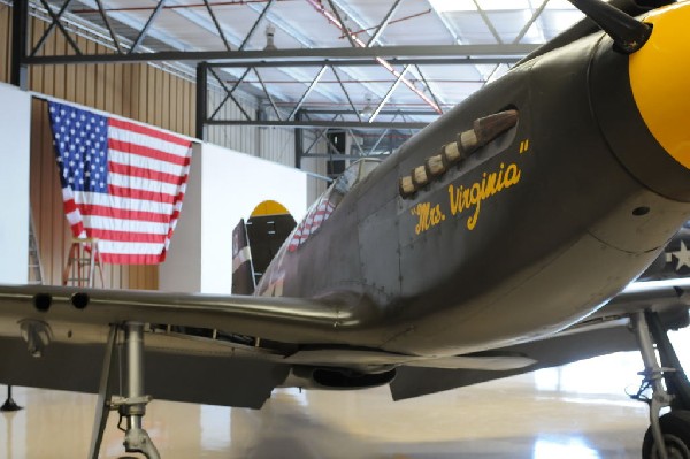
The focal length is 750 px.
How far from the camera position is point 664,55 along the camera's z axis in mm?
1851

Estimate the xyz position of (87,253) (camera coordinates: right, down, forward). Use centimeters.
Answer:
(-362, 34, 1061)

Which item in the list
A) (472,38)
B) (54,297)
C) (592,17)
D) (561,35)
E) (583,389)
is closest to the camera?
(592,17)

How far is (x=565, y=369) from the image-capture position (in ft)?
27.8

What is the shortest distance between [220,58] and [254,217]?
3628 millimetres

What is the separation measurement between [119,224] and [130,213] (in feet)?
1.14

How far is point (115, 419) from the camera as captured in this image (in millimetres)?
5465

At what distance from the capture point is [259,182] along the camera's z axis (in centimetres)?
1505

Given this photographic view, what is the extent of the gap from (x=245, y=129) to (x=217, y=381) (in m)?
14.0

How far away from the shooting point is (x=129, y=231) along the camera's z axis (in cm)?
1076

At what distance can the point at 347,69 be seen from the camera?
15297 mm

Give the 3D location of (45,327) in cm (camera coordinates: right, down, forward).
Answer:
(-116, 38, 292)

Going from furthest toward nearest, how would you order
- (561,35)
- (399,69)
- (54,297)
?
(399,69) → (54,297) → (561,35)

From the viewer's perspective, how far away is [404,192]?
2.92 m

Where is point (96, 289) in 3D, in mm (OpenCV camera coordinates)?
(-952, 229, 2879)

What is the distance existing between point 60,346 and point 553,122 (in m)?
2.69

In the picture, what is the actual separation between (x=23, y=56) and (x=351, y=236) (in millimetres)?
7419

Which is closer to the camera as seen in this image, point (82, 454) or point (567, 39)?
point (567, 39)

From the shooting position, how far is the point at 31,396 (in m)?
6.61

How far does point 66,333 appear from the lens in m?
3.05

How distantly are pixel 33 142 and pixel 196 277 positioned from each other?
361cm

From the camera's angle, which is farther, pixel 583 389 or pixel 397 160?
pixel 583 389
